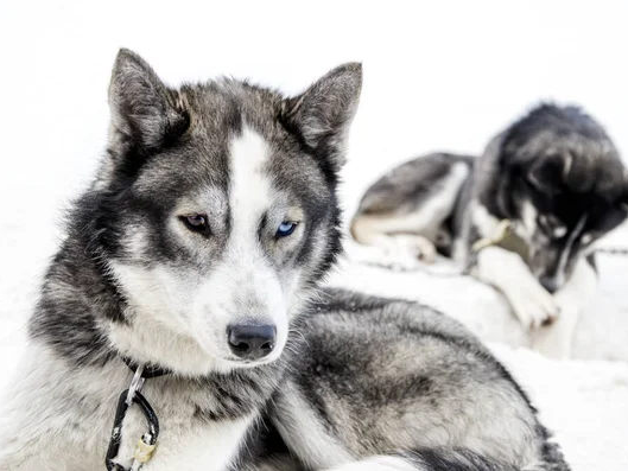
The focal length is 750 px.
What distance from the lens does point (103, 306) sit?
6.89ft

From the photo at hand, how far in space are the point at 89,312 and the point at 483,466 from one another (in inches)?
49.1

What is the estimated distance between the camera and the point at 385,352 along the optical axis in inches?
103

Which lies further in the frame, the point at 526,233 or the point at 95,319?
the point at 526,233

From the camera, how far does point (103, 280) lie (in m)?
2.09

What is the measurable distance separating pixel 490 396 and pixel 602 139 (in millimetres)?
3786

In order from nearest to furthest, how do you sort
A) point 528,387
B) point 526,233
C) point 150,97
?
point 150,97
point 528,387
point 526,233

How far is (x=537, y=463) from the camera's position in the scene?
2398 mm

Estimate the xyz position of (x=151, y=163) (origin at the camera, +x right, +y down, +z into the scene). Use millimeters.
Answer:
(-445, -198, 2052)

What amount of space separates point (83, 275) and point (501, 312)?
3.61 meters

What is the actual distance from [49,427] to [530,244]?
4229mm

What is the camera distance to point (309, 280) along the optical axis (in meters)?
2.30

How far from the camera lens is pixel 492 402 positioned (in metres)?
2.48

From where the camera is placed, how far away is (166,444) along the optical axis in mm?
2036

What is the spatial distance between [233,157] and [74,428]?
2.81ft

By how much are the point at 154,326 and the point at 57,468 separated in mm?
446

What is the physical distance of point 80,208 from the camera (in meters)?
2.18

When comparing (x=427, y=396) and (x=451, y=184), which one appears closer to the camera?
(x=427, y=396)

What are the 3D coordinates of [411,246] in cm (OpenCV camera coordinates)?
(82, 9, 631)

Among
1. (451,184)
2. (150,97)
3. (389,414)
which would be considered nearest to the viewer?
(150,97)

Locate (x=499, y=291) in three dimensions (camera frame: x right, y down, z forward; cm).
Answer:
(131, 40, 528)

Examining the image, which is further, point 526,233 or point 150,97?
point 526,233

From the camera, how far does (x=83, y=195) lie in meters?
2.20
